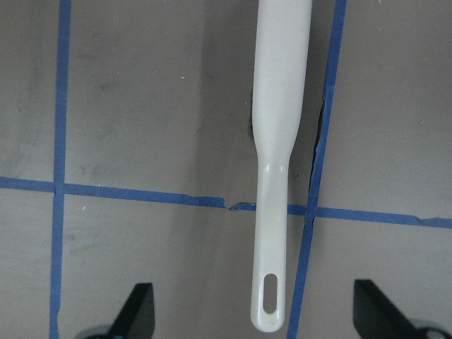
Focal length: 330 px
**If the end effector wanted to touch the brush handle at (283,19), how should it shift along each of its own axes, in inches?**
1.1 inches to the right, 6.2 inches up, 3.5 inches forward

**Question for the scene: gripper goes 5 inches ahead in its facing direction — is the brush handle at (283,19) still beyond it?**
No

